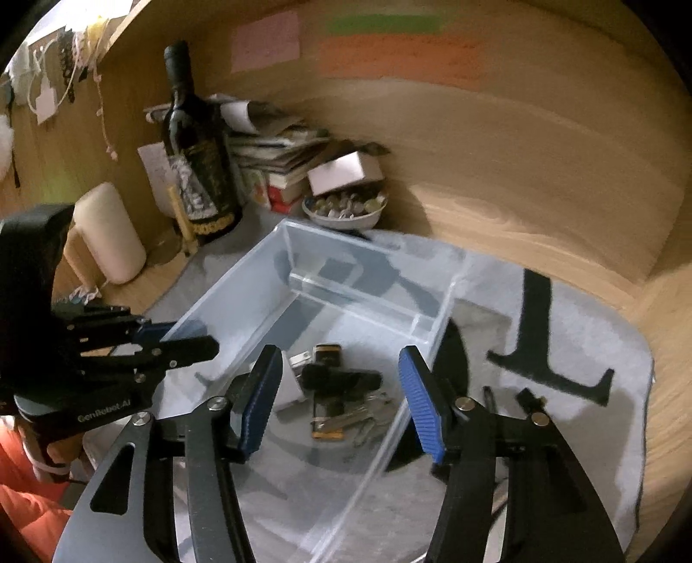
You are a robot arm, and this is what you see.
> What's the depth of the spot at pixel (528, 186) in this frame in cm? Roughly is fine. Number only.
24
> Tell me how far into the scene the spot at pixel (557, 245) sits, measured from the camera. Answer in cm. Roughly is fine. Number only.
26
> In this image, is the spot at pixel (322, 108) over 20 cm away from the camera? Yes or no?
yes
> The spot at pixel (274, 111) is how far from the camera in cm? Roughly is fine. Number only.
32
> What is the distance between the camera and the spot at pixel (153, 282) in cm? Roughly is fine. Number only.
32
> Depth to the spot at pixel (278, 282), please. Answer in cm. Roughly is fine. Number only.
26
